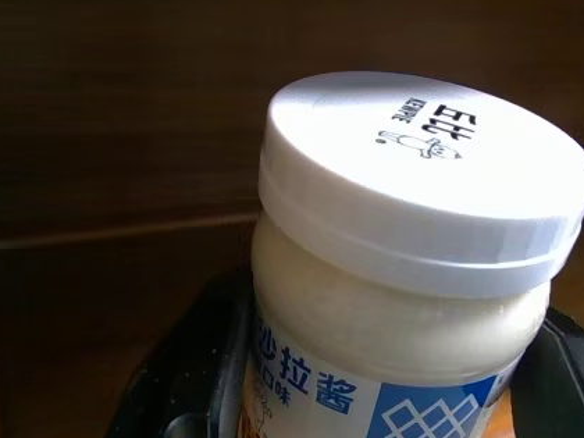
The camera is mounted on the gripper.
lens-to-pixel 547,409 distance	8.1 centimetres.
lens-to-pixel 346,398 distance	7.9 centimetres.
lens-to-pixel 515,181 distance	7.0 centimetres.
